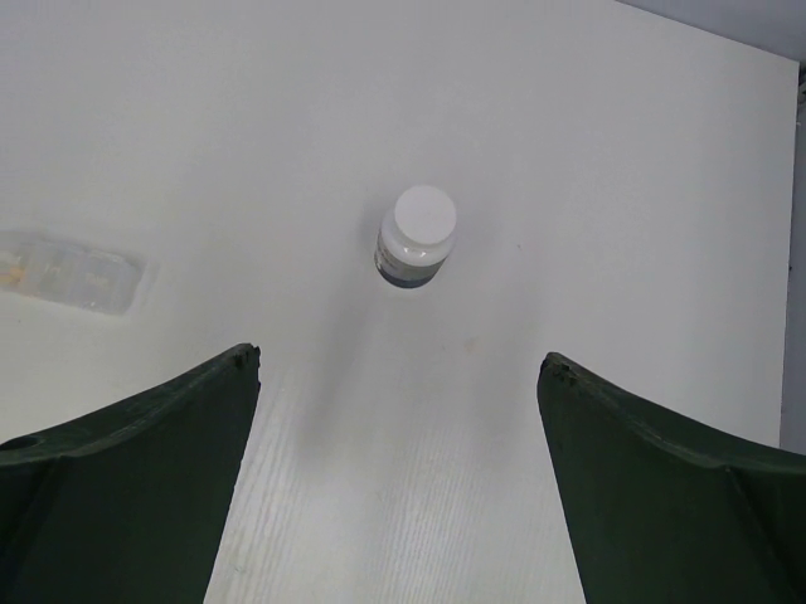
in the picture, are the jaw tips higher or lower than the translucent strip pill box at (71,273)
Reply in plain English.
The jaw tips are lower in the picture.
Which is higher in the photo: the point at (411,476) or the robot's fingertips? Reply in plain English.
The robot's fingertips are higher in the photo.
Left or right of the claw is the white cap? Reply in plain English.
From the hand's current position, the white cap is to the right.
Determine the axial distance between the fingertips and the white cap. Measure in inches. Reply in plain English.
Along where the gripper points, the separation between its tips and the white cap is 6.1 inches.
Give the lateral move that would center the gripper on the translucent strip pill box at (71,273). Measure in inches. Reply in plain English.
The left-right offset of the translucent strip pill box with respect to the end effector is 9.2 inches left.
